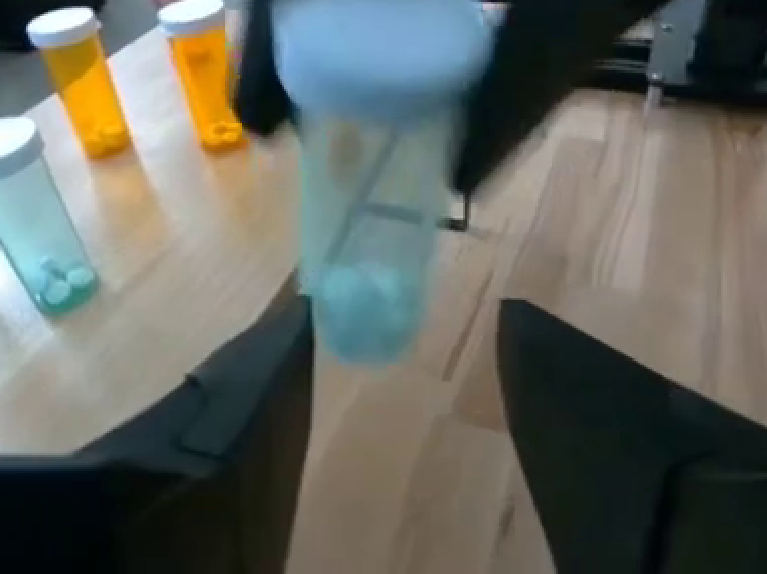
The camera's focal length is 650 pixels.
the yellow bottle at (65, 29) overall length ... 6.4 cm
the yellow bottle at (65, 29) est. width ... 2.3 cm
